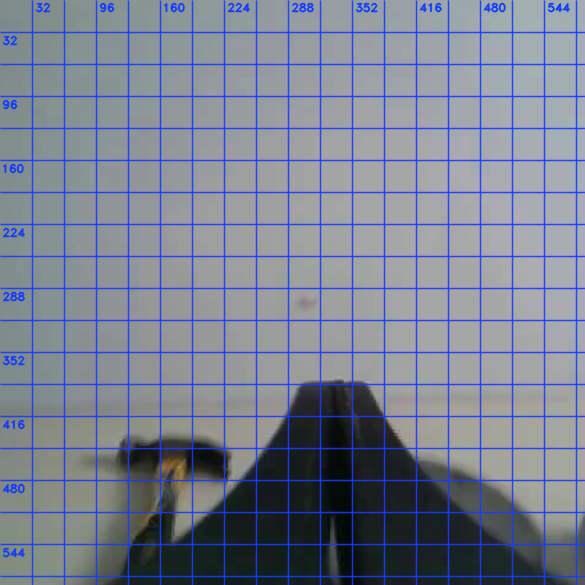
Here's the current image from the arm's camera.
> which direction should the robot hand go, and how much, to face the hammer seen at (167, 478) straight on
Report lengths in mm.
left 140 millimeters / down 274 millimeters
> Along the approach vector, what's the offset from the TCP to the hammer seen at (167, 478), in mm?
312 millimeters
